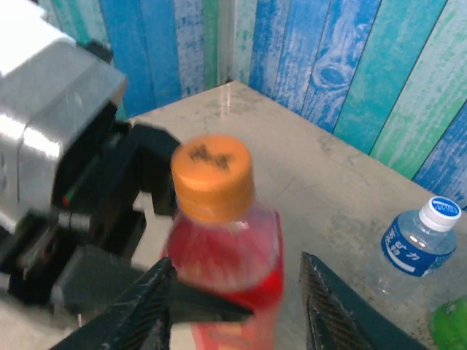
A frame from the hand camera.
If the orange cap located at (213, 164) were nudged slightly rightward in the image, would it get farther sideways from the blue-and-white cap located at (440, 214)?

no

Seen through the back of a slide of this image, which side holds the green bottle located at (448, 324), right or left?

left

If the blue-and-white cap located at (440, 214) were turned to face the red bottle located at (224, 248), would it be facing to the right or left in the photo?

left

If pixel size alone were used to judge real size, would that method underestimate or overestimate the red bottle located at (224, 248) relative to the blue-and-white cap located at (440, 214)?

overestimate

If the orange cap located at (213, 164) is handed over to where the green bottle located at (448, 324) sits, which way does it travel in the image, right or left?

right

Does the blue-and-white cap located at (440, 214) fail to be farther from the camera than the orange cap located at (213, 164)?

no

